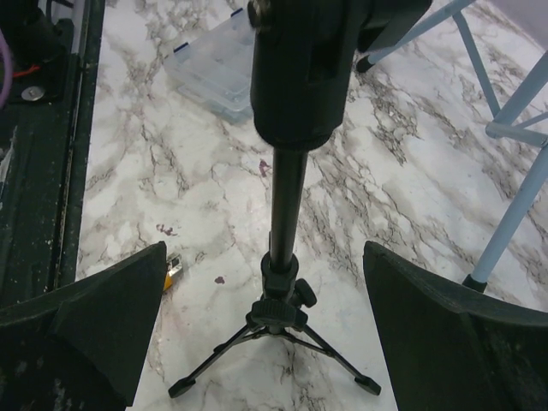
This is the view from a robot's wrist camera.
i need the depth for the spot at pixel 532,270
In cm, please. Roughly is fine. ~34 centimetres
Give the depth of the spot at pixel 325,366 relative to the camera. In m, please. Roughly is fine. ~0.29 metres
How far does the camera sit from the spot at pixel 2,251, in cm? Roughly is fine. ~34 centimetres
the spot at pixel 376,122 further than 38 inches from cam no
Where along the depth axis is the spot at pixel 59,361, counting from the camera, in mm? ~78 millimetres
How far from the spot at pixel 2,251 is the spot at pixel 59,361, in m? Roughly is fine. ~0.35 metres
